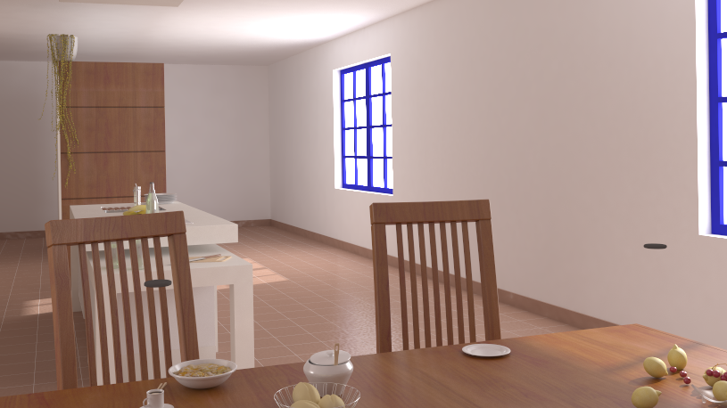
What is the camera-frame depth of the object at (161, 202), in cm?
612.4
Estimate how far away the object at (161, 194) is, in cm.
612.4
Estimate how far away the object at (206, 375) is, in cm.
158.5
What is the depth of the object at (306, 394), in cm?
141.9
